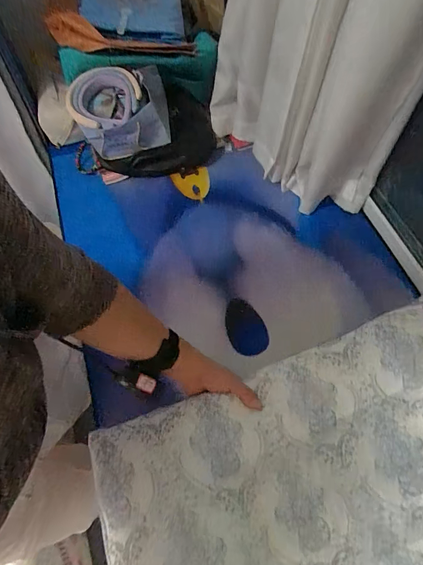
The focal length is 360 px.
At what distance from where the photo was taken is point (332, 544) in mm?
470

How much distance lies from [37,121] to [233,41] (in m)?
0.587

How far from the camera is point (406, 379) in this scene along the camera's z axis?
0.547m

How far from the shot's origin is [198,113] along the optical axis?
1039 millimetres

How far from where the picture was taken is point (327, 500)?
495 millimetres

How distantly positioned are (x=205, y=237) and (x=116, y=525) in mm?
651

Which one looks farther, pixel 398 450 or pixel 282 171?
pixel 282 171

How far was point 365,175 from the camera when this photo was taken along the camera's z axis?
81.5 cm

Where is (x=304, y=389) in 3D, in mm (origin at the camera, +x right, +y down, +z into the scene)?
(141, 162, 553)

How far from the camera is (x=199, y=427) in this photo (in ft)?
1.695

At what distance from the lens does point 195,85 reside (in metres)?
0.979

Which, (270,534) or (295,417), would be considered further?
(295,417)

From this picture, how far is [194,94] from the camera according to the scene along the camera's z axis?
3.292 feet

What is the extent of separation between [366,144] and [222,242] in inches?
15.38

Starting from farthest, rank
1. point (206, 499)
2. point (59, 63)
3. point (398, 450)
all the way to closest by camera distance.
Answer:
point (59, 63)
point (398, 450)
point (206, 499)

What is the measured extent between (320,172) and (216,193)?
0.289 meters

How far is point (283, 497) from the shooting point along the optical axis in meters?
0.491

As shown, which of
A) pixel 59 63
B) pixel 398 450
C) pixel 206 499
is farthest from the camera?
pixel 59 63

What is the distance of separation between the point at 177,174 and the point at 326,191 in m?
0.400

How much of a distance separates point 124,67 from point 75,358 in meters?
0.691

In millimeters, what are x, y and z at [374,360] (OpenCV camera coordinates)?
(253, 120, 563)

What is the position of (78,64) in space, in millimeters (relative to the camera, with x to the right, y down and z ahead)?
(-318, -521, 871)

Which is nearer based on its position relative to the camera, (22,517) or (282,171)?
(22,517)
